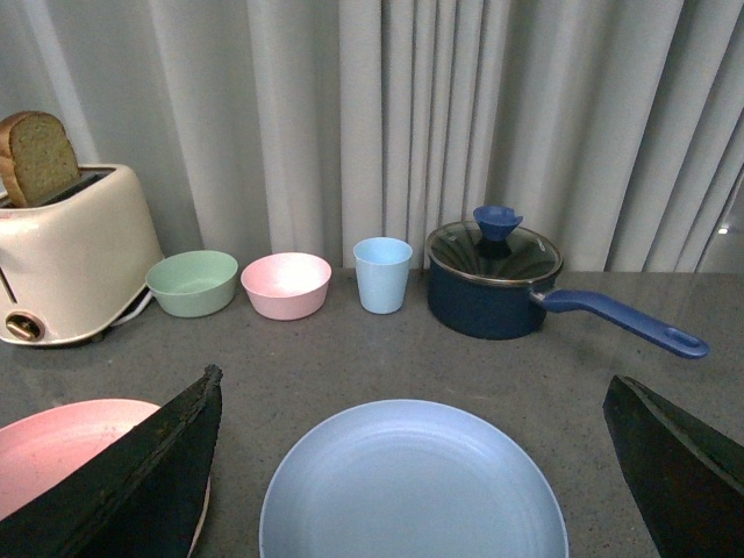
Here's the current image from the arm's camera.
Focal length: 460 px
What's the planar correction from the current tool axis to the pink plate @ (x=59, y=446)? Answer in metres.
In the tool frame, pointing the fingers straight at the pink plate @ (x=59, y=446) calls for a shift of 0.281 metres to the left and 0.253 metres down.
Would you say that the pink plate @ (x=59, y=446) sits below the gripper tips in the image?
Yes.
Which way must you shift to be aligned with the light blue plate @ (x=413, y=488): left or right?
Pretty sure it's right.
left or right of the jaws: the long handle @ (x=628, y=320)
Right.
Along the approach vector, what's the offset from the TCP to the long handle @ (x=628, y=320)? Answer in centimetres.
Estimated 29.3 centimetres.
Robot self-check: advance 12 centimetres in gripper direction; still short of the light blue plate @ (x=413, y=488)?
yes
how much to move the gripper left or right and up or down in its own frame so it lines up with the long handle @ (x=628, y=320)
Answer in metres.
The gripper should go 0.239 metres to the right and 0.183 metres down.
